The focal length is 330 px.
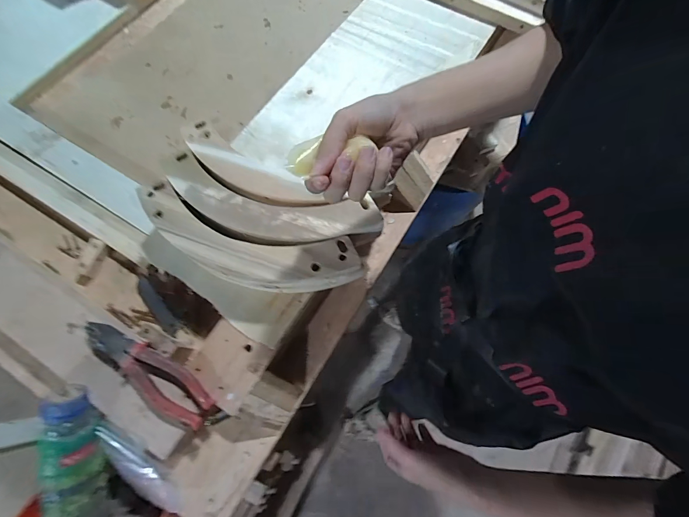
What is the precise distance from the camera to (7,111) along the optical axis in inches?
21.37

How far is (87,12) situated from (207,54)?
25.1 centimetres

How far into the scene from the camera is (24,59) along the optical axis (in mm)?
592

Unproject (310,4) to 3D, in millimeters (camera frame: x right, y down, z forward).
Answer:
(-70, -513, 663)

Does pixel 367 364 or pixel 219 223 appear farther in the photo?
pixel 367 364

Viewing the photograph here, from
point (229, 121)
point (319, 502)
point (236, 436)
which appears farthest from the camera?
point (319, 502)

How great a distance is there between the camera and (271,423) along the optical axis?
1.324 ft

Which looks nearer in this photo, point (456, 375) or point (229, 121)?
point (456, 375)

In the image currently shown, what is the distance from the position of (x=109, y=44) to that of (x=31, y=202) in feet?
1.127

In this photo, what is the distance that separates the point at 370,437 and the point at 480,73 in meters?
1.111

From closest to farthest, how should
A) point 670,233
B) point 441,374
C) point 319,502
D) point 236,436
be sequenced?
point 670,233 → point 441,374 → point 236,436 → point 319,502

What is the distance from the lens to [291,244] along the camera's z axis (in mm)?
384

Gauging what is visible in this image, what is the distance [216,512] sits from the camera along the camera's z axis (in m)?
0.386

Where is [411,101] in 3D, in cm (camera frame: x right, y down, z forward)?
(5.7, -13.4, 28.1)

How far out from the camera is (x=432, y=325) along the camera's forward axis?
45.4 cm

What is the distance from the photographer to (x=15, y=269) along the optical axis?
17.55 inches

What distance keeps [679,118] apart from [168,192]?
0.452 meters

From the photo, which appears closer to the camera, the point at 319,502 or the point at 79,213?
the point at 79,213

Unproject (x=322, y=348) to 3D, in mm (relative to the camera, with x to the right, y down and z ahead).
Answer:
(-30, 122, 444)

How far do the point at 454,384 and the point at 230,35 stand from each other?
72.6 cm

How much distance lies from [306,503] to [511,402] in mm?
1010

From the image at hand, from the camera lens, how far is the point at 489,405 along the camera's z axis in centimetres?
36.1

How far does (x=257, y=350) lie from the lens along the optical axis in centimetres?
39.8
